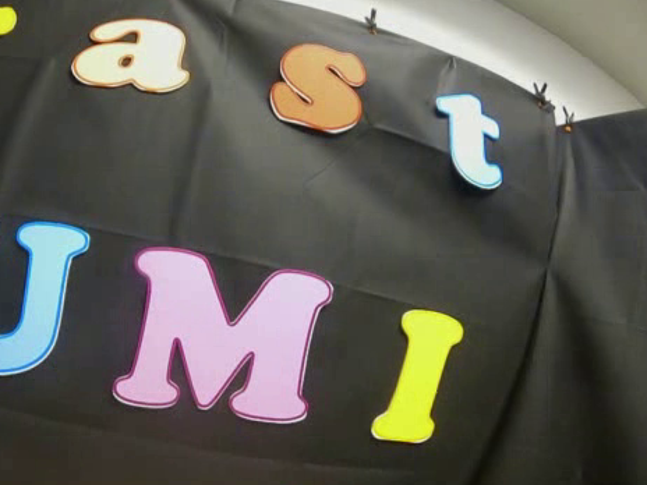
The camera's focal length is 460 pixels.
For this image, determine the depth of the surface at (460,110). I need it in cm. 97.0
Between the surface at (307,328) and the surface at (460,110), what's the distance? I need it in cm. 65.2
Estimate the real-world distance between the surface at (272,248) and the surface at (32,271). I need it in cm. 40.6
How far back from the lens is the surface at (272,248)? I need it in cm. 76.8
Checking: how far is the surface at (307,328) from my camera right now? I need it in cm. 76.8
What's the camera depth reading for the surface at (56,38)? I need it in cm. 70.3
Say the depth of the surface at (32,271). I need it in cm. 63.7
